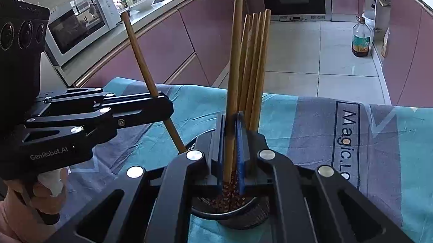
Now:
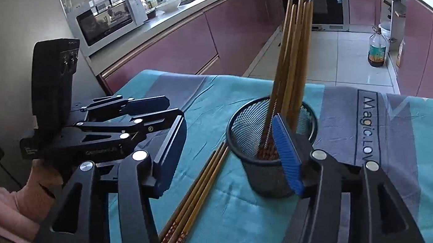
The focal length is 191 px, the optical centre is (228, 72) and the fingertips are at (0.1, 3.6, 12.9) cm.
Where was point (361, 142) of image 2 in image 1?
[338, 166]
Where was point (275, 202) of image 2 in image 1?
[238, 232]
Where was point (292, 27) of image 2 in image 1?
[246, 42]
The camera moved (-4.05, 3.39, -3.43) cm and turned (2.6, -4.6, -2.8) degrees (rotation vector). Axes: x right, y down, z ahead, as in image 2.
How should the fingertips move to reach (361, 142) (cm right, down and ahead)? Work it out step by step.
Match in image 1: (338, 166)
Lens distortion: too large to triangulate
Estimated depth ≈ 20.2 cm
Right of the camera ≈ 18.3 cm
Down from the camera ≈ 9.6 cm
From the fingertips = (right, down, depth) - fingertips = (18.3, 9.6, 20.2) - (0.1, 3.6, 12.9) = (18.2, 6.0, 7.3) cm
Is that point where the fingertips would close? no
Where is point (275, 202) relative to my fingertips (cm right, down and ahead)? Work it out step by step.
Match in image 1: (238, 232)
Lens distortion: too large to triangulate
Estimated depth ≈ 18.1 cm
Right of the camera ≈ 5.5 cm
Down from the camera ≈ 15.3 cm
From the fingertips = (right, down, depth) - fingertips = (5.5, 15.3, 18.1) - (0.1, 3.6, 12.9) = (5.4, 11.7, 5.2) cm
Is that point where the fingertips would close? no
